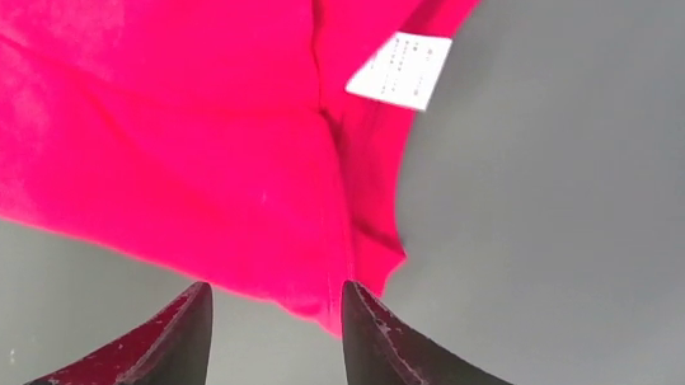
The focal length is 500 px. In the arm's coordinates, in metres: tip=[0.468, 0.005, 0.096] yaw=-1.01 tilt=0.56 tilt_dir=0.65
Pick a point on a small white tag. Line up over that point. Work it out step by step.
Small white tag: pixel (399, 70)
Going straight down, the gripper lands at: (285, 232)
Error right in the image ≈ 0.041 m
Error up in the image ≈ 0.063 m
Image right, in the arm's axes = (cos(yaw), sin(yaw)) = (cos(-1.01), sin(-1.01)) = (0.532, -0.847)
Image up, in the arm's axes = (-sin(yaw), cos(yaw)) = (0.847, 0.532)
Move = error right * image right + error up * image up = 0.041 * (0.532, -0.847) + 0.063 * (0.847, 0.532) = (0.075, -0.001) m
Target = tip + move = (0.468, 0.005) + (0.075, -0.001) = (0.543, 0.004) m
Length of the move = sqrt(0.075^2 + (-0.001)^2) = 0.075 m
Lined up to begin with (within 0.02 m)? 0.075 >= 0.02, so no
